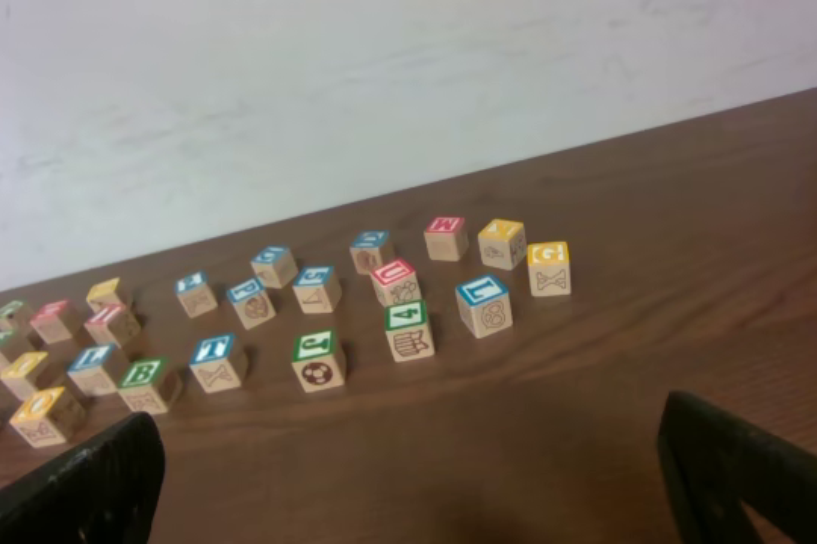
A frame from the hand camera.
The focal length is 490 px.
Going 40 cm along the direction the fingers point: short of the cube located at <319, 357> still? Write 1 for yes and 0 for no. 0
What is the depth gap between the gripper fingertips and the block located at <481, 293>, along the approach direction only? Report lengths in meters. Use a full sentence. The approach depth from the fingertips to the block located at <481, 293> is about 0.241 m.
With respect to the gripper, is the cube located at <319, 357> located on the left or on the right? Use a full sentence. From the hand's current position, the cube located at <319, 357> is to the left.
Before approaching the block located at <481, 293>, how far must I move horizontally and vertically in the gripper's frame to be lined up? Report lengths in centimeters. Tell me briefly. Go 5.8 cm right and 9.0 cm down.
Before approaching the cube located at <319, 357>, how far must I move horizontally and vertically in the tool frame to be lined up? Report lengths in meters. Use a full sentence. It's 0.055 m left and 0.123 m down in the gripper's frame.
